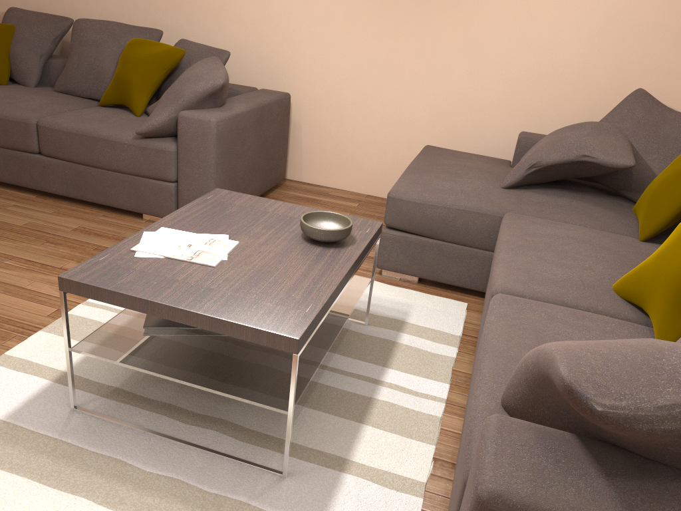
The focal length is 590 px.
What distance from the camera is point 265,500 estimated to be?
189cm

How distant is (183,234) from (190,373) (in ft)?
1.97

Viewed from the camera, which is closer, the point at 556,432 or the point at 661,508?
the point at 661,508

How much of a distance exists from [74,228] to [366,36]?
8.17 feet

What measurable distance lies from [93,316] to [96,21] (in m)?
2.82

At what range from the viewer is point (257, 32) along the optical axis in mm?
4667

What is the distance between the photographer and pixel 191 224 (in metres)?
2.47

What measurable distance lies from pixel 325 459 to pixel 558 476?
1.16m

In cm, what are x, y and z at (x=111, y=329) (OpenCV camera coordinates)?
(-86, 28, 222)

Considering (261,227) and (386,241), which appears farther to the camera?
(386,241)

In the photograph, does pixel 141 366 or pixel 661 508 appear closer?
pixel 661 508

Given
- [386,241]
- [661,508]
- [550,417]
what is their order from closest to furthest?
[661,508]
[550,417]
[386,241]

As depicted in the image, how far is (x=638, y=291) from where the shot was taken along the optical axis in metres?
2.14

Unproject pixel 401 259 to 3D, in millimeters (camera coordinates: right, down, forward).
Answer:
(352, 21, 3410)

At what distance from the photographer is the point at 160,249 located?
86.8 inches

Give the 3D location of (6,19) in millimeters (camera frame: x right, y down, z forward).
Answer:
(-2737, -1931, 4831)

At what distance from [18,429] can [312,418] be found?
1038mm

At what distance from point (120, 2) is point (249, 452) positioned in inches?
168

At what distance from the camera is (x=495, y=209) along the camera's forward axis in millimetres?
3155

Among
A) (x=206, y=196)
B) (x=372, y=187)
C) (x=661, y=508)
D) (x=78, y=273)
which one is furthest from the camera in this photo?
(x=372, y=187)

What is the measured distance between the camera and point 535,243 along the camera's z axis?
267 centimetres

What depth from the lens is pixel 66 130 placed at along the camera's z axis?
3775 mm

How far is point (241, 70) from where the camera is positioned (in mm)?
4821
